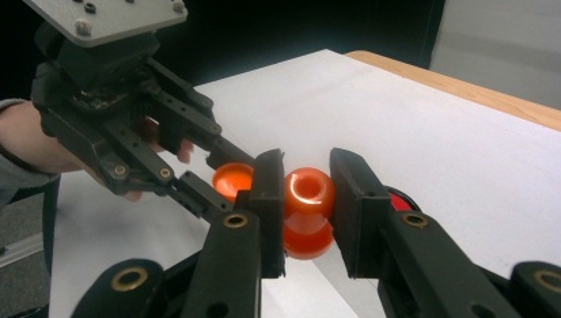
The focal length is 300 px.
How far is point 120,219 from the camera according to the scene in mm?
274

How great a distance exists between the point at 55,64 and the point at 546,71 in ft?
5.573

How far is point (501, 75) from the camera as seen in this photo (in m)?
1.388

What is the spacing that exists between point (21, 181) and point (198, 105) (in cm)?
14.0

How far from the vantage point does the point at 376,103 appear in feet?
1.347

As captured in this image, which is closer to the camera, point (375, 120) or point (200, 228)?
point (200, 228)

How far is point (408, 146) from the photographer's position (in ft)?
1.076

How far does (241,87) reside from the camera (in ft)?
1.609

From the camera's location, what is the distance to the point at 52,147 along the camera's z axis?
183 mm

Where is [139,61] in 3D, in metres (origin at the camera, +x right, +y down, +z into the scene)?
(-0.077, -0.053, 0.160)

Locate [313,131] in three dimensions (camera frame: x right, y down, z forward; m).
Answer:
(0.041, -0.035, 0.369)

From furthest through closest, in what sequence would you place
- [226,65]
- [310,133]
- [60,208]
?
[226,65] → [310,133] → [60,208]

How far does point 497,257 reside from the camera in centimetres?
21.3

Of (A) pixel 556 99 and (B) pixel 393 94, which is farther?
(A) pixel 556 99

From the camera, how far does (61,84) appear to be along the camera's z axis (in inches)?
6.08

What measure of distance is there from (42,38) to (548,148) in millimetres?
429

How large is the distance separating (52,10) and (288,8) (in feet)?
2.567

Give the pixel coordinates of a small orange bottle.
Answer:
(307, 212)
